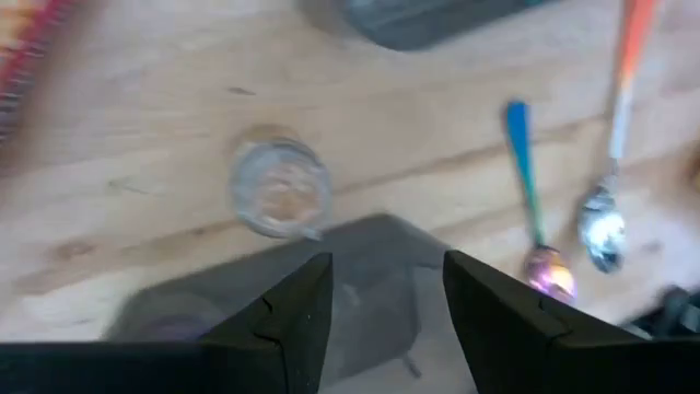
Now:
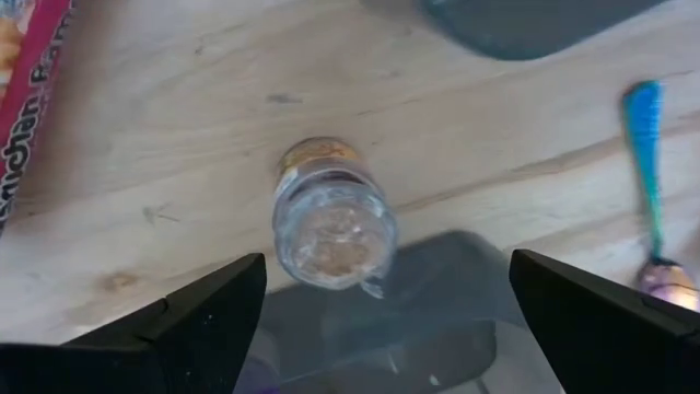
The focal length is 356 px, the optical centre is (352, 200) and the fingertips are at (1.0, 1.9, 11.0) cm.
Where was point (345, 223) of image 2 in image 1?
[291, 176]
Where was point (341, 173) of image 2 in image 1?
[289, 144]
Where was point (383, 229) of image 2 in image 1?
[320, 186]
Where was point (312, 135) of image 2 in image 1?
[262, 123]
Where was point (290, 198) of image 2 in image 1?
[247, 161]
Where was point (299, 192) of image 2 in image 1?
[255, 155]
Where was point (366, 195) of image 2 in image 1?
[308, 159]
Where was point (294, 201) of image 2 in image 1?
[251, 163]
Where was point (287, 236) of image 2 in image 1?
[244, 192]
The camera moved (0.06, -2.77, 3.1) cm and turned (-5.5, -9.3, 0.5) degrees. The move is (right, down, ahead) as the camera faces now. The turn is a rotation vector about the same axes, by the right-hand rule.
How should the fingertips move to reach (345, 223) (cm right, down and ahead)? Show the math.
Match in image 1: (291, 176)
Lens distortion: small
Without the rotation = (291, 176) rotated by (5.5, 9.3, -0.5) degrees = (349, 142)
Shift in y = 142 - 223 = -81 px
Pixels from centre = 142 - 200 = -58 px
Depth = (focal length * move down - pixels from centre * move ahead) / shift = (356 * (-2.77) - (-58) * 3.1) / (-81) = (-986.12 - (-179.8)) / (-81) = -806.32 / (-81) = 10.0 cm
Right of the camera = (x - centre x) * depth / focal length = (345 - 352) * 10.0 / 356 = -0.2 cm
Down from the camera = (y - centre y) * depth / focal length = (223 - 200) * 10.0 / 356 = 0.6 cm
From the fingertips = (right, down, depth) - fingertips = (-0.2, 0.6, 10.0) - (1.0, 1.9, 11.0) = (-1.2, -1.3, -1.0) cm
Between the fingers? maybe
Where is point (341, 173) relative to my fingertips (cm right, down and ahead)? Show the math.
Match in image 1: (289, 144)
Lens distortion: small
Without the rotation = (289, 144) rotated by (5.5, 9.3, -0.5) degrees = (346, 110)
Shift in y = 110 - 173 = -63 px
Pixels from centre = 110 - 200 = -90 px
Depth = (focal length * move down - pixels from centre * move ahead) / shift = (356 * (-2.77) - (-90) * 3.1) / (-63) = (-986.12 - (-279)) / (-63) = -707.12 / (-63) = 11.2 cm
Right of the camera = (x - centre x) * depth / focal length = (341 - 352) * 11.2 / 356 = -0.3 cm
Down from the camera = (y - centre y) * depth / focal length = (173 - 200) * 11.2 / 356 = -0.8 cm
From the fingertips = (right, down, depth) - fingertips = (-0.3, -0.8, 11.2) - (1.0, 1.9, 11.0) = (-1.3, -2.7, 0.2) cm
Between the fingers? no
